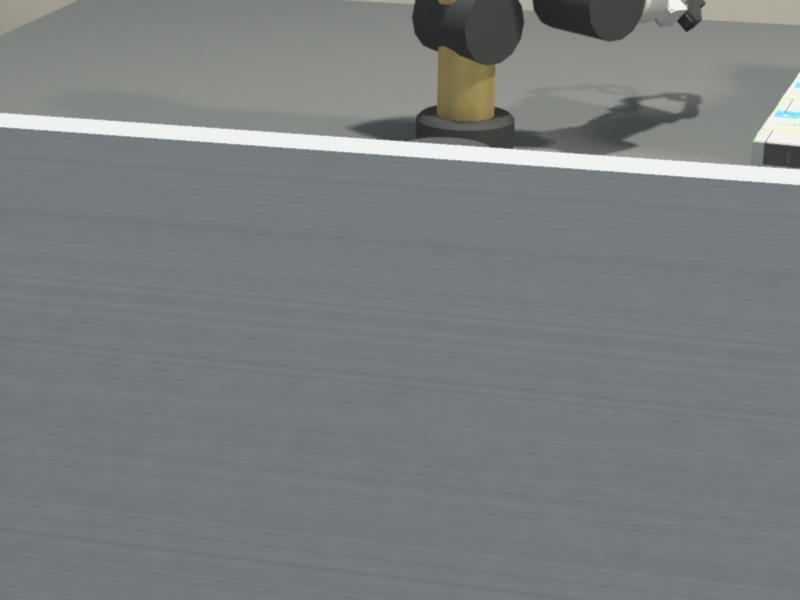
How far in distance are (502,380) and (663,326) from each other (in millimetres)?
66

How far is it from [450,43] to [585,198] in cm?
102.3

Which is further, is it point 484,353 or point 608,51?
point 608,51

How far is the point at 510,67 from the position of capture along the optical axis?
2.060 metres

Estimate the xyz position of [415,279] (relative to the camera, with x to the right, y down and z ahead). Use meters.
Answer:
(0.006, -0.008, 0.674)

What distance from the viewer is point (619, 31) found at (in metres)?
1.648

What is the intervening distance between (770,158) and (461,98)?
75.1cm

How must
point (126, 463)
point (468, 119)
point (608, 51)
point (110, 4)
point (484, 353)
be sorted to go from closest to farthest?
point (484, 353) → point (126, 463) → point (468, 119) → point (608, 51) → point (110, 4)

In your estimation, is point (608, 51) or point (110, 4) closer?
point (608, 51)

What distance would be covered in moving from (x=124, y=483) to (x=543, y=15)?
1.034m

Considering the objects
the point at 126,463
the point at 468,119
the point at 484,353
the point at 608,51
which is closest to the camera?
the point at 484,353

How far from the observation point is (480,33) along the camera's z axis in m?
1.638

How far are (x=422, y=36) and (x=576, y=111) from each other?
0.824 ft

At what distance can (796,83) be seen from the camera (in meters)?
1.072

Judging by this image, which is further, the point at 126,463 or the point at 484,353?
the point at 126,463

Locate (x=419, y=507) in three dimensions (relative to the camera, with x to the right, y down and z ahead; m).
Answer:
(0.008, 0.083, 0.706)

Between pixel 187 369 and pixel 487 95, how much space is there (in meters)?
1.011

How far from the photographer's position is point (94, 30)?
7.313 ft

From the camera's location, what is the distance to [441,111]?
169.1 cm

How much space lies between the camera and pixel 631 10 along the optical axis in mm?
1650

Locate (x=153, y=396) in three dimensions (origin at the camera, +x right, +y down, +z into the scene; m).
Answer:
(-0.099, 0.039, 0.716)

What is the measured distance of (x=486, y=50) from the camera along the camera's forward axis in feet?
5.407

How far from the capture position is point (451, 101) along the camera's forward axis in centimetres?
167.8
